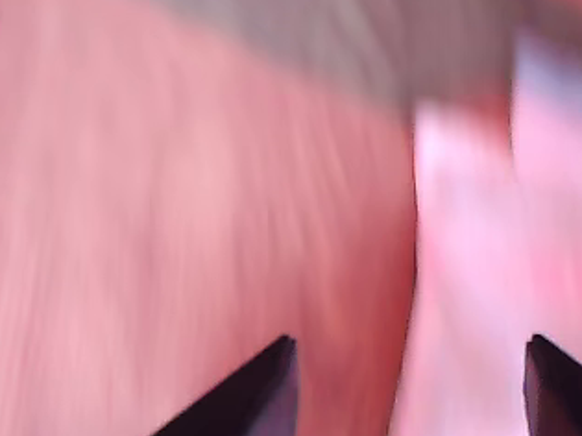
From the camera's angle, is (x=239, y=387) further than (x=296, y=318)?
No

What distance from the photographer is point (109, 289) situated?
24.1cm

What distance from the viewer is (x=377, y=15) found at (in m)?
0.29

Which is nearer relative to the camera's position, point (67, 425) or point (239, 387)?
point (239, 387)

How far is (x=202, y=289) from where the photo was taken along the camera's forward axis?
247 millimetres

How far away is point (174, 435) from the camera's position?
0.326 ft

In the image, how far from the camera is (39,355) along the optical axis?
0.23 metres

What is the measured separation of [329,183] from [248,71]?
0.04m

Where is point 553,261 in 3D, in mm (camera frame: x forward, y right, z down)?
(274, 88, 15)

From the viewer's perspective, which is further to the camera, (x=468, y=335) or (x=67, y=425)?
(x=468, y=335)

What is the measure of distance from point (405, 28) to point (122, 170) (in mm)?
109

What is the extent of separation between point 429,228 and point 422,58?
62 millimetres

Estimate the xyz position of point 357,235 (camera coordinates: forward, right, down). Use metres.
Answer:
(0.262, 0.021, 0.006)

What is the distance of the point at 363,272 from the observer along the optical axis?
259 mm

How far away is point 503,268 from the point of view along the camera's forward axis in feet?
0.88

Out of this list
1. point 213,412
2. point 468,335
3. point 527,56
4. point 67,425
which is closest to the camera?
point 213,412

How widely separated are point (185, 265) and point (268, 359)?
0.425 feet

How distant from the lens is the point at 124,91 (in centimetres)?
25.9

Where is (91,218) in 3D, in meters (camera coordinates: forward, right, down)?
(0.246, -0.056, 0.000)

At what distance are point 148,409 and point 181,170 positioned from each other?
0.227 ft

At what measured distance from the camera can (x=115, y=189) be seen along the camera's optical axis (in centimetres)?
25.0

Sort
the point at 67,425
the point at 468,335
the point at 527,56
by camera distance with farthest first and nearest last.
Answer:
the point at 527,56 → the point at 468,335 → the point at 67,425

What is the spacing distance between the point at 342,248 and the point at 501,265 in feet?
0.18
